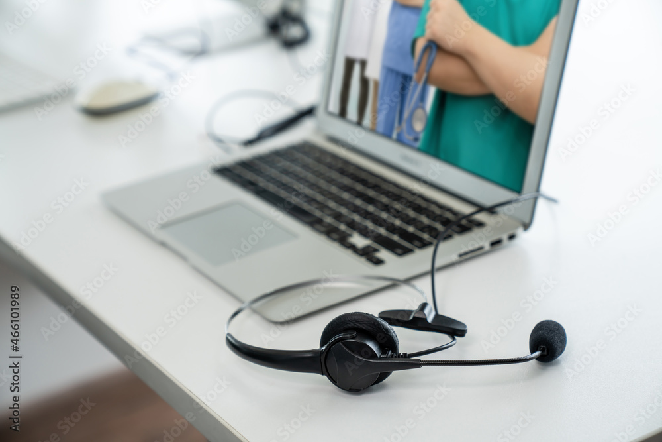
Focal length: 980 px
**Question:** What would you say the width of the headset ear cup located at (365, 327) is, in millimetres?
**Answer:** ~52 mm.

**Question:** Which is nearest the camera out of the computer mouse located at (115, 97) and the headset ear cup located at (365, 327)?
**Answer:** The headset ear cup.

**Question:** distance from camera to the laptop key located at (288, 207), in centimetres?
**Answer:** ~89.4 cm.

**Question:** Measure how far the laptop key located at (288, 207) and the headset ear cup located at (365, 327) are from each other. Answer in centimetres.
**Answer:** ~23.3 cm.

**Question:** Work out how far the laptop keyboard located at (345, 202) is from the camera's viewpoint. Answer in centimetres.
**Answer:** ~89.6 cm.

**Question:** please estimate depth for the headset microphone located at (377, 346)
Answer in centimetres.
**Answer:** ~69.0 cm.

